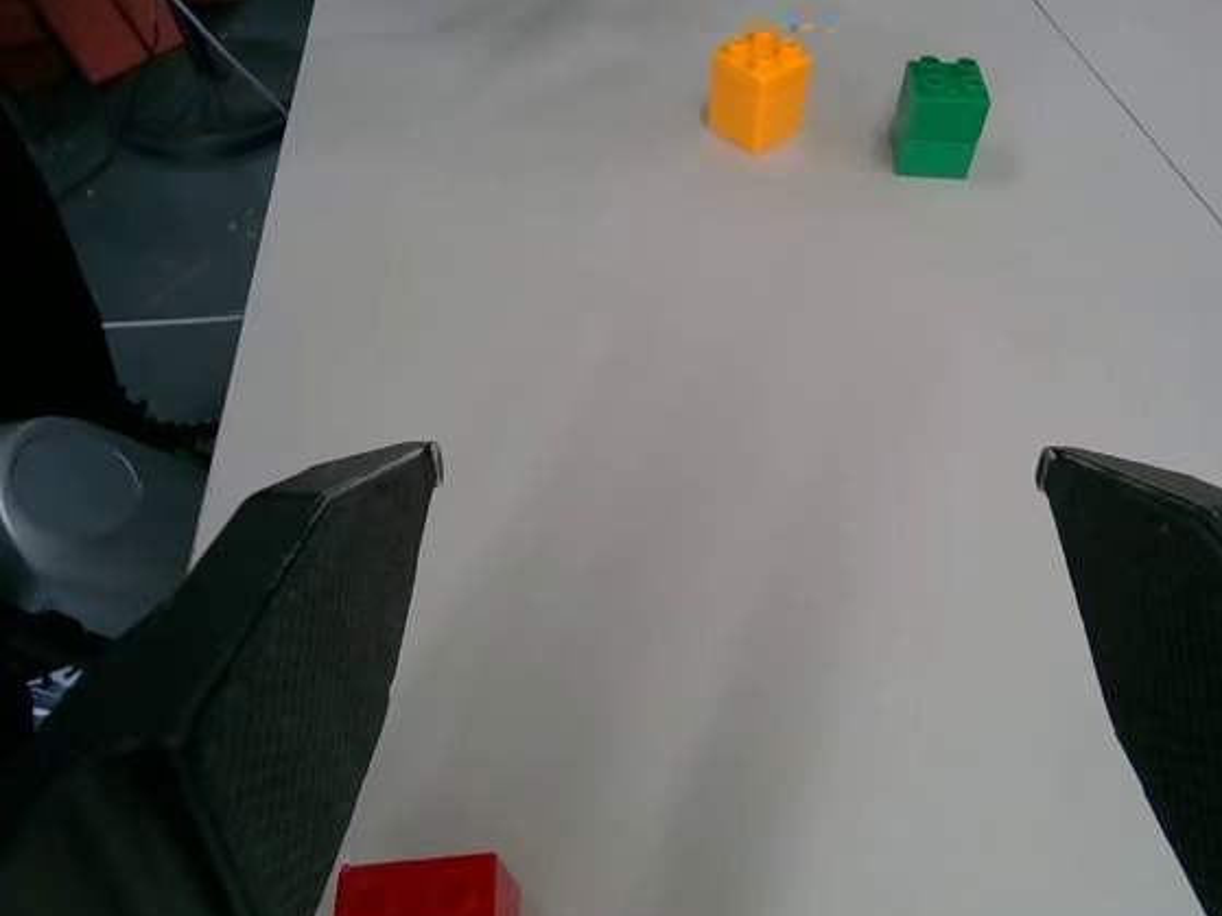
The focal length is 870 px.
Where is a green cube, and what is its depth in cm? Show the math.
Location: (914, 156)
Opposite edges: (893, 155), (972, 162)
Span in the image = √((972 - 893)² + (162 - 155)²) = 79 px
True span ≈ 3.3 cm
Distance = focal length × true span / span in the image = 870 × 3.3 / 79 = 36.3 cm
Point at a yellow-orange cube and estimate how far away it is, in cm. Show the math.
Location: (759, 68)
Opposite edges: (754, 152), (766, 34)
Span in the image = √((766 - 754)² + (152 - 34)²) = 119 px
True span ≈ 4.7 cm
Distance = focal length × true span / span in the image = 870 × 4.7 / 119 = 34.4 cm
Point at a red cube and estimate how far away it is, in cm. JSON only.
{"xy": [429, 899], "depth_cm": 16.3}
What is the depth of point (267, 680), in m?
0.061
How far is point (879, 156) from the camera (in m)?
0.379
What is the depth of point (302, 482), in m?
0.079
